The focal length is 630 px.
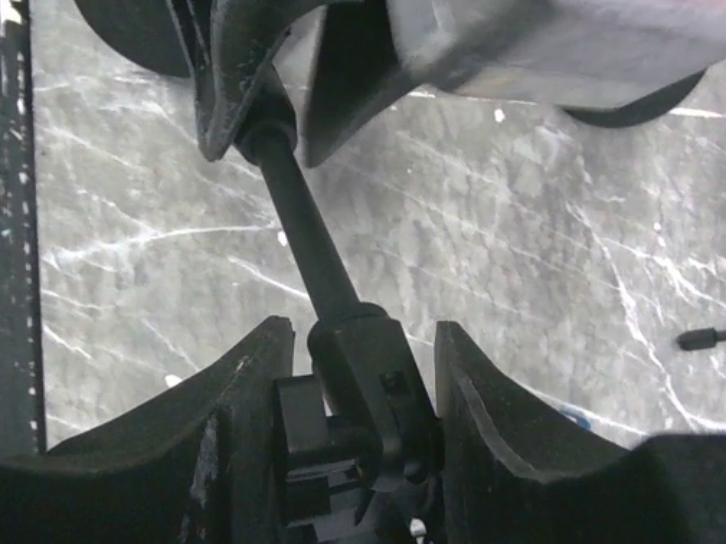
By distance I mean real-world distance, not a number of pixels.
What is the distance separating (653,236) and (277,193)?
0.281 metres

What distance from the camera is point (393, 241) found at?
366 mm

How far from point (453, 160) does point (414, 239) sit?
0.051 metres

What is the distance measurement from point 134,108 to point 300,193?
0.658 feet

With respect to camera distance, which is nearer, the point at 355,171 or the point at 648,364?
the point at 355,171

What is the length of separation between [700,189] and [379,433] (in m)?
0.336

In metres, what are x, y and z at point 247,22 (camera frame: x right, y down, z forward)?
(-0.025, -0.055, 0.137)

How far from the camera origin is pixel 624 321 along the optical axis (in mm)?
388

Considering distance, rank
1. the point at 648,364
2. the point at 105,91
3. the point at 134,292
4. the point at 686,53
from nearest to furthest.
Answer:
the point at 686,53, the point at 105,91, the point at 134,292, the point at 648,364

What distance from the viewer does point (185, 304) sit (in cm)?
36.3

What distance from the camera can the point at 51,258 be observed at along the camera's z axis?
35.2 cm

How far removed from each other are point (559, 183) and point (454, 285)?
0.087 m

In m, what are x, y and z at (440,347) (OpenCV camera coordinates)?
(0.016, 0.016, 0.129)

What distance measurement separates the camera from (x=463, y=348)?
0.398 feet

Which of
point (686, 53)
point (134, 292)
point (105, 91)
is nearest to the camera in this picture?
point (686, 53)

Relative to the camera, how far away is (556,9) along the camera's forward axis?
0.064 meters

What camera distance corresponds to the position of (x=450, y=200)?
36.4 cm

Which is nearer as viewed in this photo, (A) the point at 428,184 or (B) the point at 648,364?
(A) the point at 428,184

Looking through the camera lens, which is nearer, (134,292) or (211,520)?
(211,520)

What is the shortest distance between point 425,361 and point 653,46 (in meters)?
0.321

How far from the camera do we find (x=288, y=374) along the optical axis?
0.139m

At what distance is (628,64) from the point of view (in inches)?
2.99

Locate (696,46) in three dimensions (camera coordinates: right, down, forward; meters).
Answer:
(0.040, -0.027, 0.072)
